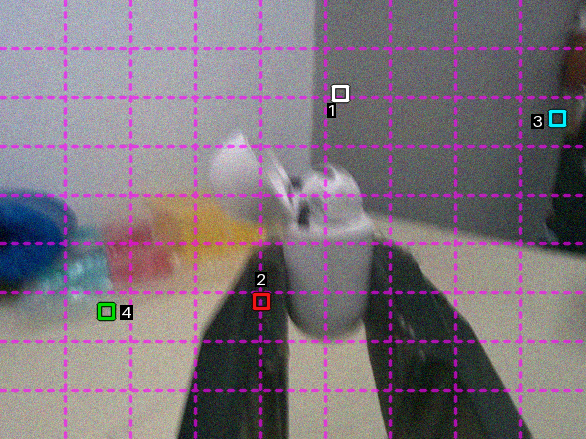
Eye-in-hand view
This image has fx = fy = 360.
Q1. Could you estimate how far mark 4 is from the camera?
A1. 0.354 metres.

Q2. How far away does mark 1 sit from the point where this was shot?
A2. Looks like 0.860 metres.

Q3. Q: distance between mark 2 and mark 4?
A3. Looks like 0.346 metres.

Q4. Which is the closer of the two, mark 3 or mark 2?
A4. Mark 2 is nearer.

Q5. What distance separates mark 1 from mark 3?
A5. Close to 0.559 metres.

